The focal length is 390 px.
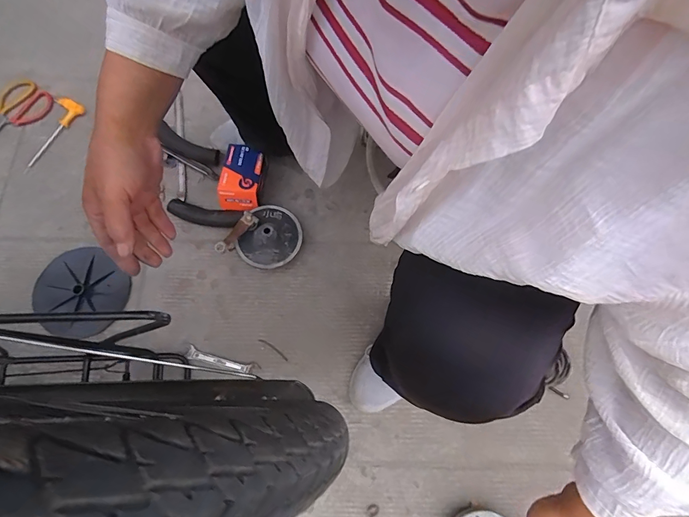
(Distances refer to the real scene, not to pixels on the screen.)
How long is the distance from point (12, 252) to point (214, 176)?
417mm

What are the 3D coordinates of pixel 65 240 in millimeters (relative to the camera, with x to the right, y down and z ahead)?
(-553, -35, 728)

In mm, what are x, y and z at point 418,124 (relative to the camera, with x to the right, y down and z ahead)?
(48, -88, 260)

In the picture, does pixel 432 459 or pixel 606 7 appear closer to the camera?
pixel 606 7

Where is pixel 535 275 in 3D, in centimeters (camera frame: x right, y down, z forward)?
(10.4, 0.9, 22.3)

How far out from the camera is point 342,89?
31.1 centimetres

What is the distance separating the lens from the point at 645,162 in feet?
0.572

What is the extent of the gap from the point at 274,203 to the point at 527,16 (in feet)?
2.212

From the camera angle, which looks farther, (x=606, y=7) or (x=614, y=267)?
(x=614, y=267)

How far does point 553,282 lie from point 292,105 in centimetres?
31.1

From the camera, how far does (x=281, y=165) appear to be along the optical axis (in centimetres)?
83.1

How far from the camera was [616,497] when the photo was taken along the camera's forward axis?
34.3 cm

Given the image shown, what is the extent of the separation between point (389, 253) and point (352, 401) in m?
0.285

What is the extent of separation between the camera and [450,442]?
691mm

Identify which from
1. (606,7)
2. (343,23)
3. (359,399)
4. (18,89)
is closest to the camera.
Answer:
(606,7)

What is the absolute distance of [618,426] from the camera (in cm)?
32.5

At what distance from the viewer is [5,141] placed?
2.615 ft

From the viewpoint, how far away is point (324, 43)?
291 millimetres

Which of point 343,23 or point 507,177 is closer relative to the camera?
point 507,177

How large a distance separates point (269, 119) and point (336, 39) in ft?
1.857

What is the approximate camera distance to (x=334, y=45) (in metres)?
0.283

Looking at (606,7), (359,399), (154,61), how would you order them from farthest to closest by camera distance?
(359,399), (154,61), (606,7)

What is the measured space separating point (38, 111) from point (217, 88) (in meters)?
0.474
